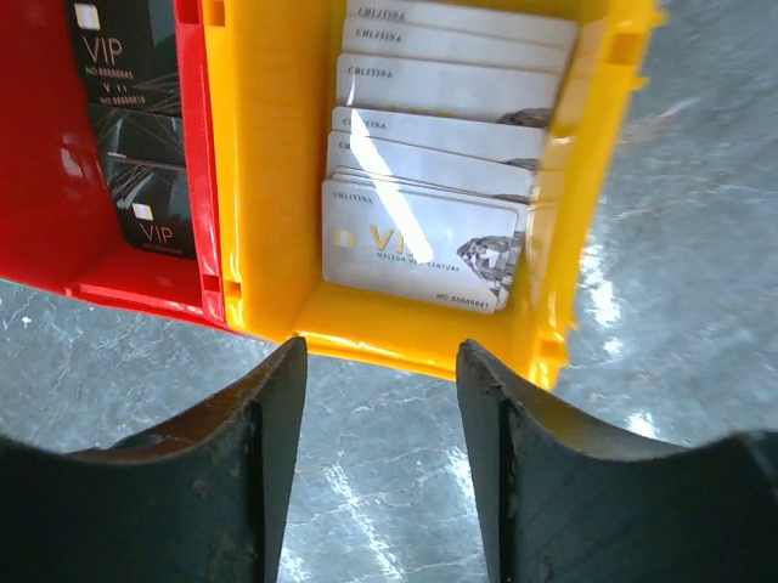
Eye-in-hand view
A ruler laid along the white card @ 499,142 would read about 8.6 cm.
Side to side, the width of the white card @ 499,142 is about 1.2 cm.
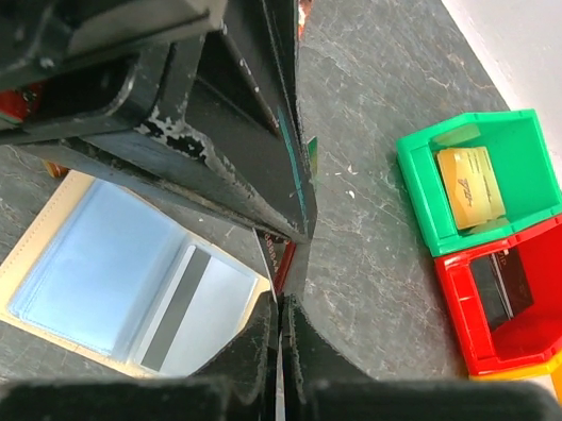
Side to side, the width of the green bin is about 12.0 cm.
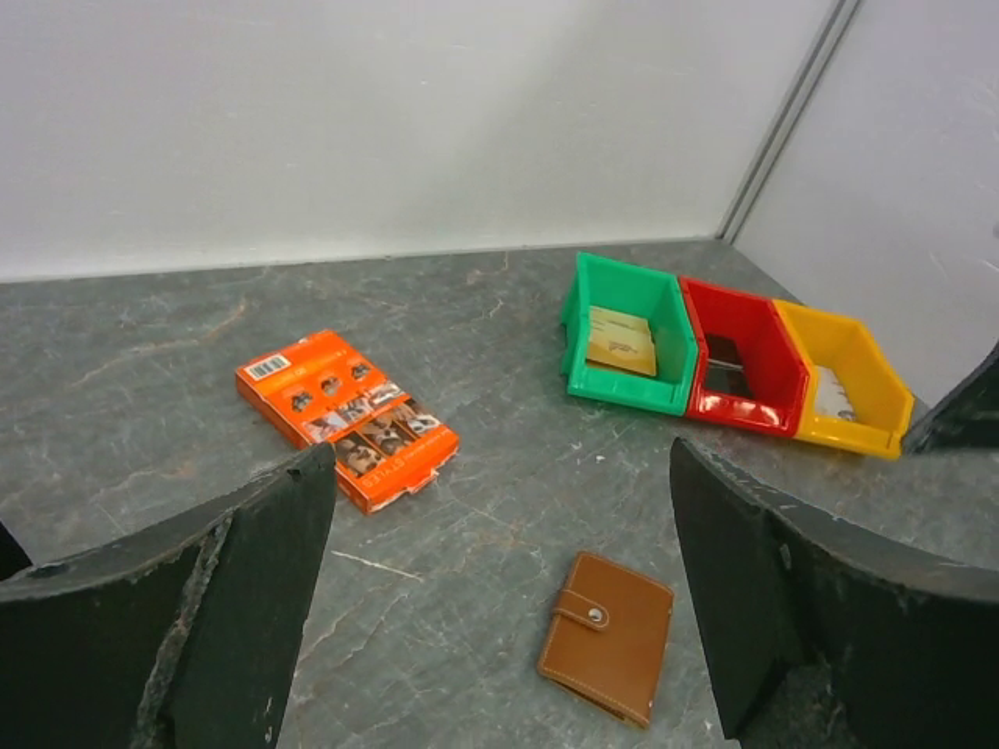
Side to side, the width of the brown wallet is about 8.2 cm.
